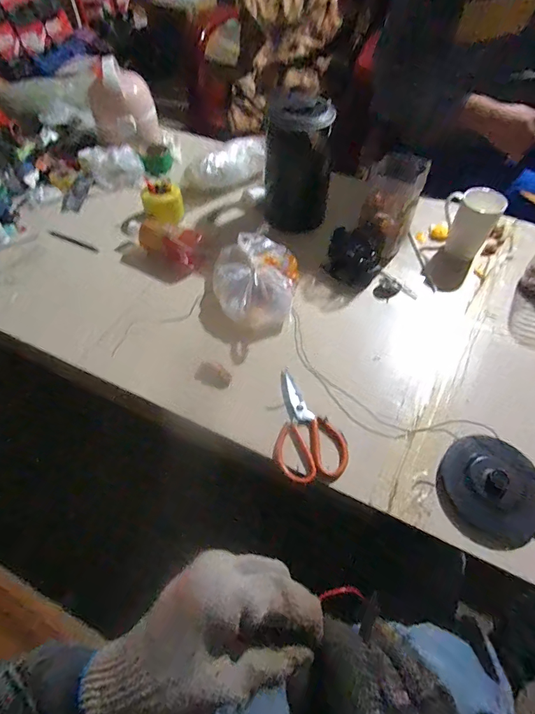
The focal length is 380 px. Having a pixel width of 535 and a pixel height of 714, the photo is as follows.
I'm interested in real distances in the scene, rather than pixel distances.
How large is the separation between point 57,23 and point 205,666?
2941mm

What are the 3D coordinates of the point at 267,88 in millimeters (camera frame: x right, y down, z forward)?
(-1, -943, 1354)

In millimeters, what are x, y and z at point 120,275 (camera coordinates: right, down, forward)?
(-313, -173, 820)

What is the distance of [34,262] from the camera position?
2.708 ft

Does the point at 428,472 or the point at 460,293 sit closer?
the point at 428,472

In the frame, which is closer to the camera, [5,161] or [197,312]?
[197,312]

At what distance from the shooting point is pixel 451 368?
667mm

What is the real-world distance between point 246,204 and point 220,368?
0.48 m

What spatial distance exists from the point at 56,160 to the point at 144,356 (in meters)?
0.70

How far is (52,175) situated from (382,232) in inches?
33.24

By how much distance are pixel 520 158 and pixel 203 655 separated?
3.553 feet

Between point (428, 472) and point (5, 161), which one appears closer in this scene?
point (428, 472)

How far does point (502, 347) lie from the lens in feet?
2.29

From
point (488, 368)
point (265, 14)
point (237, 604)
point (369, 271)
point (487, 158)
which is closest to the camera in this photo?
point (237, 604)

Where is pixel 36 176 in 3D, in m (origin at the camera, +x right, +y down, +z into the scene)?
(-0.589, -0.461, 0.981)

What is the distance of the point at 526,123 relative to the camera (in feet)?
2.72

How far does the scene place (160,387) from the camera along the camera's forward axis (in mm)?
656

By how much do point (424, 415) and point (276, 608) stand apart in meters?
0.46

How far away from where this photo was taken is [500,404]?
68.8 centimetres

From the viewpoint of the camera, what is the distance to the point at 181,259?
789 mm

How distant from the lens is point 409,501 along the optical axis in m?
0.55

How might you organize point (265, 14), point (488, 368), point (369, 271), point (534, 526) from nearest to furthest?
point (534, 526) < point (488, 368) < point (369, 271) < point (265, 14)

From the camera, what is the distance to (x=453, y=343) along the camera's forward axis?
698 mm
